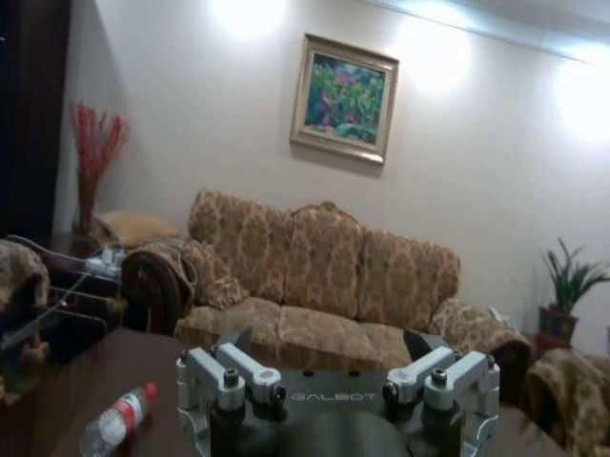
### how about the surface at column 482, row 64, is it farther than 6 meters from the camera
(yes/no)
no

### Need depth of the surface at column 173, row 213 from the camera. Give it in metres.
approx. 2.61 meters

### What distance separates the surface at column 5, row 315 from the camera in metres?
approx. 1.15 meters

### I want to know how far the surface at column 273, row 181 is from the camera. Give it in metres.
approx. 2.64 meters

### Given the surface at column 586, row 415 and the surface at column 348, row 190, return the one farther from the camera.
the surface at column 348, row 190

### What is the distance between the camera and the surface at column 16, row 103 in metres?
approx. 2.11 meters

